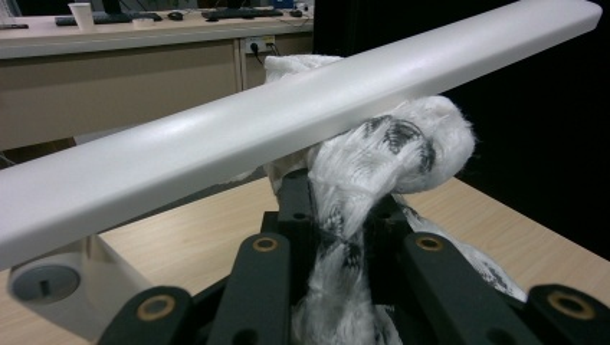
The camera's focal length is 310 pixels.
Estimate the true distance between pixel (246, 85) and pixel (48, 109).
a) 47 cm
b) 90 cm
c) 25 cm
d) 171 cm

b)

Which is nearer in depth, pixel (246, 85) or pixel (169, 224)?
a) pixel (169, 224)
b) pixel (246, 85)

a)

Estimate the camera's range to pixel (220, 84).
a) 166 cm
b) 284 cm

a)

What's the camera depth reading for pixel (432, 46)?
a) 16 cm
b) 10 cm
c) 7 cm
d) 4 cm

b)

